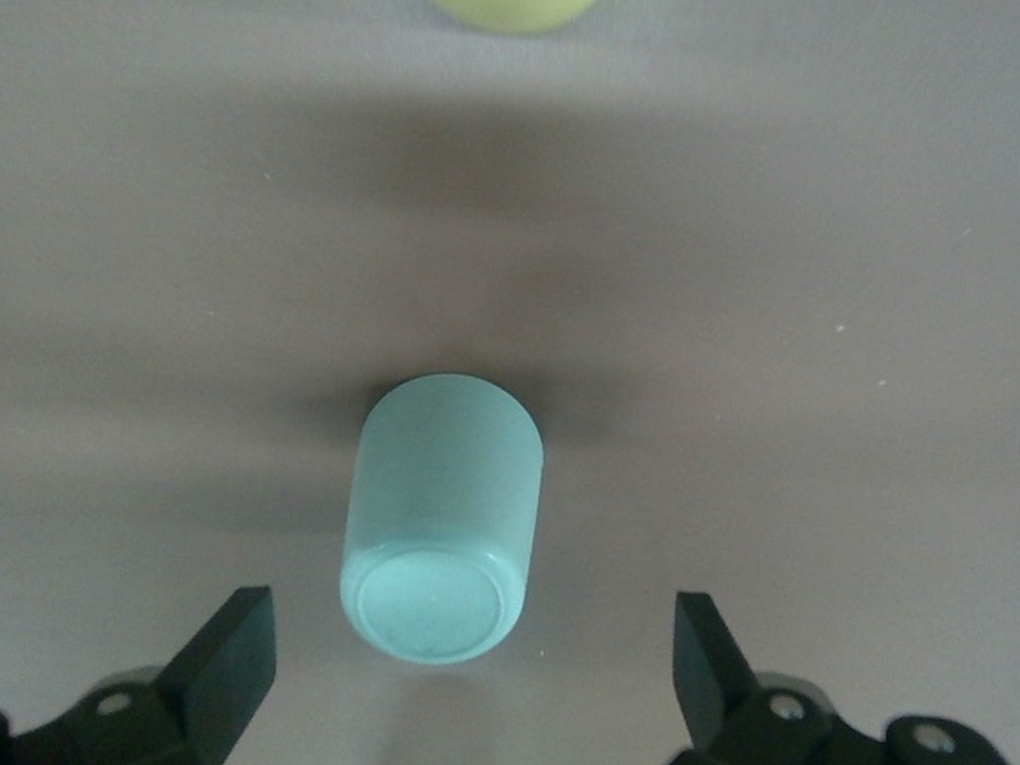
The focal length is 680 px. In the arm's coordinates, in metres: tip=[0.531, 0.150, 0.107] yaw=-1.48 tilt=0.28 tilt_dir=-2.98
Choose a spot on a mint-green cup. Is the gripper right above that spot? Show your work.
Mint-green cup: pixel (444, 516)
Where the gripper would land: (485, 494)
Gap right in the picture: about -0.012 m
Gap up in the picture: about -0.001 m
Picture right, in the arm's axes = (cos(yaw), sin(yaw)) = (cos(-1.48), sin(-1.48)) = (0.091, -0.996)
Picture up, in the arm's axes = (-sin(yaw), cos(yaw)) = (0.996, 0.091)
Move = gap right * picture right + gap up * picture up = -0.012 * (0.091, -0.996) + (-0.001) * (0.996, 0.091) = (-0.002, 0.012) m
Target = tip + move = (0.531, 0.150) + (-0.002, 0.012) = (0.529, 0.162) m
Length of the move = sqrt((-0.002)^2 + 0.012^2) = 0.012 m
Lined up (within 0.02 m)? 0.012 < 0.02, so yes
